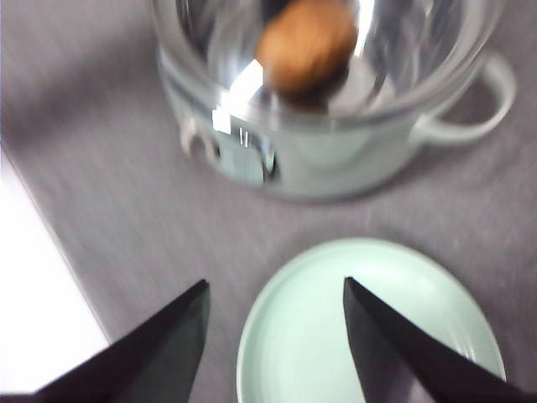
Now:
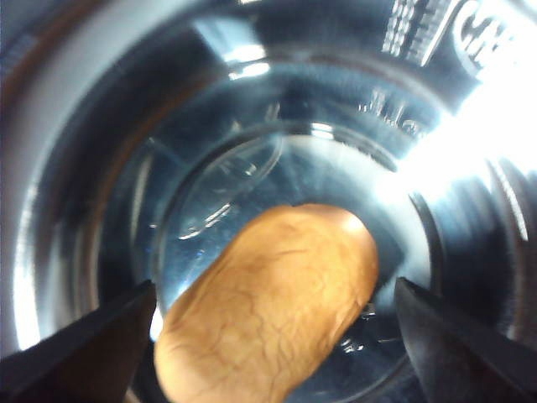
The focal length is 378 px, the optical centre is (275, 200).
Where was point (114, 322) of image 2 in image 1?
on the gripper
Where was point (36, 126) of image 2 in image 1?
out of view
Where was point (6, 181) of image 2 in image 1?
out of view
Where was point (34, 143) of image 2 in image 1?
out of view
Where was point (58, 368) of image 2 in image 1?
on the gripper
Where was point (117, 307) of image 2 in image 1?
on the gripper
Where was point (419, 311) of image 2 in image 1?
on the gripper
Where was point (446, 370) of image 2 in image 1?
on the gripper
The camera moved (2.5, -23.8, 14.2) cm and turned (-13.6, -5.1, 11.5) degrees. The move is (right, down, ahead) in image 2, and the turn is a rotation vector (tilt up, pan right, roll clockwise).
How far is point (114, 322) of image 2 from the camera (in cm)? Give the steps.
Match in image 1: it moves with the camera, so can't triangulate
Estimated depth ~ 9.7 cm
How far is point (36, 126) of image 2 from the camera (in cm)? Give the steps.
Match in image 1: out of view, so can't triangulate
Estimated depth ~ 13.7 cm
